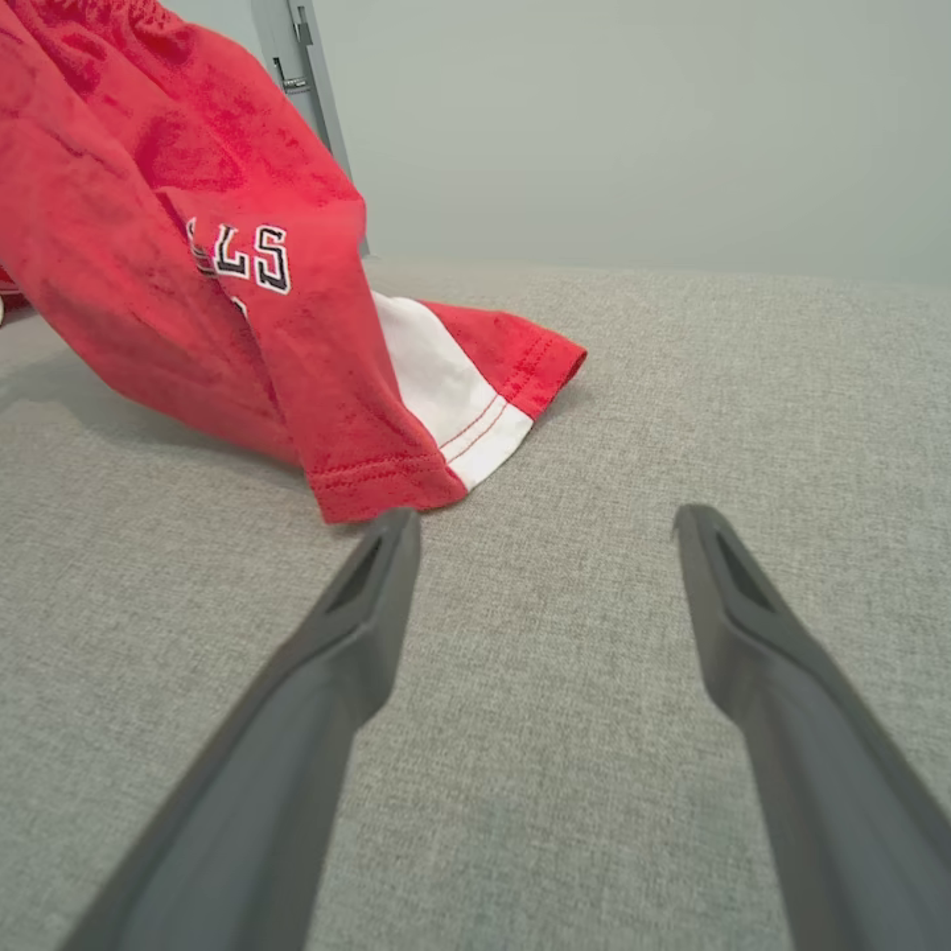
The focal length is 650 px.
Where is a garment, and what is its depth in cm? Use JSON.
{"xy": [131, 225], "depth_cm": 20.3}
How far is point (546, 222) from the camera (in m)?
0.692
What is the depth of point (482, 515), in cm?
20.3
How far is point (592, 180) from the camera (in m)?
0.652
